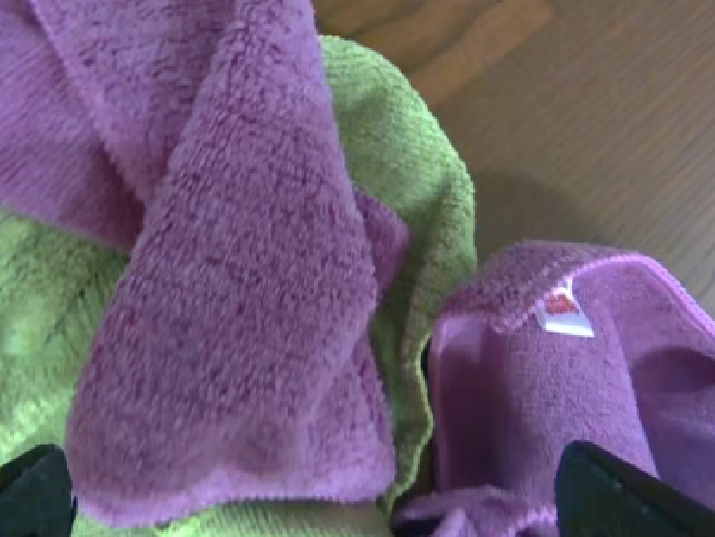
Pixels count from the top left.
If I push the white tag seen at x=558, y=311 from its right side, will it move toward the centre or away from the centre of the photo?
Answer:
toward the centre
A vertical line starts at the photo's centre and slides sideways. To reach a side edge without ever crossing the white tag seen at x=558, y=311, which way should it slide, left or right?
Answer:
left
If one sentence says the violet cloth seen at x=653, y=391 is not left of centre and another says the violet cloth seen at x=653, y=391 is not right of centre, which sentence is wrong, the first or the second?
Answer:
the second
